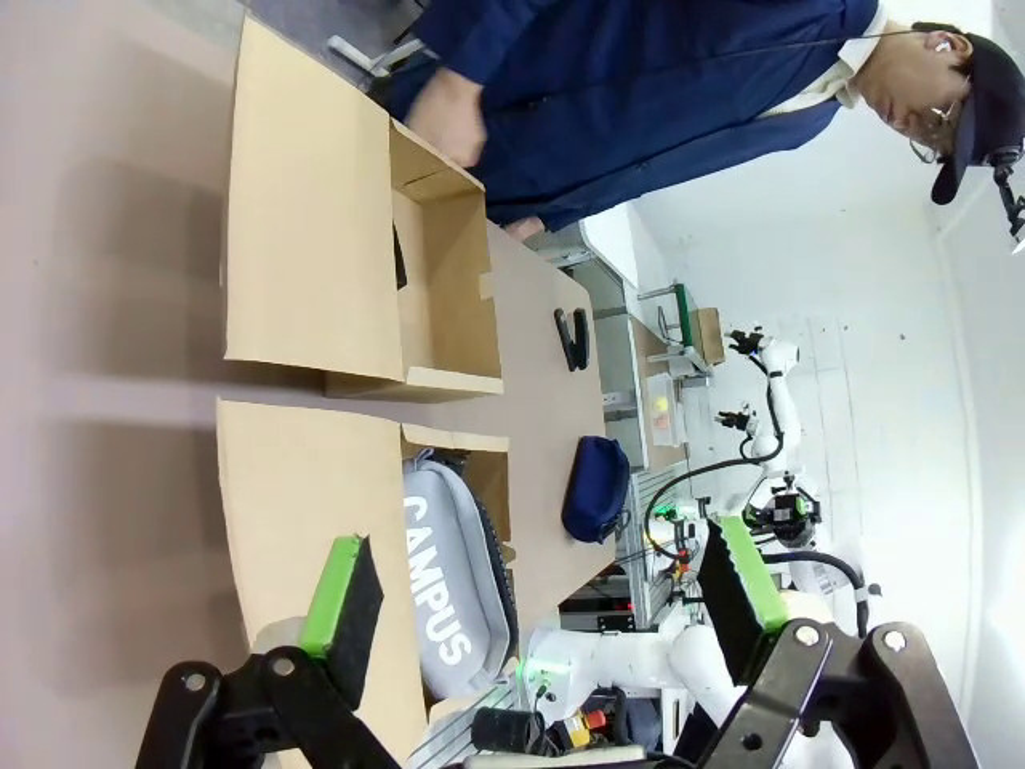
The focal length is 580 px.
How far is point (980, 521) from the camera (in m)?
2.61
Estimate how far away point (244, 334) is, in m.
0.29
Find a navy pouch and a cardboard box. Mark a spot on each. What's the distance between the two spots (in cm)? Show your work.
Navy pouch: pixel (599, 479), depth ≈ 101.9 cm
Cardboard box: pixel (311, 476), depth ≈ 32.1 cm
Gap across the image ≈ 29.1 cm
Depth gap = 101.9 - 32.1 = 69.8 cm
Straight-line distance = √(gap across the image² + depth gap²) = √(29.1² + 69.8²) = 75.6 cm
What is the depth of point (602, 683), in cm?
100.4
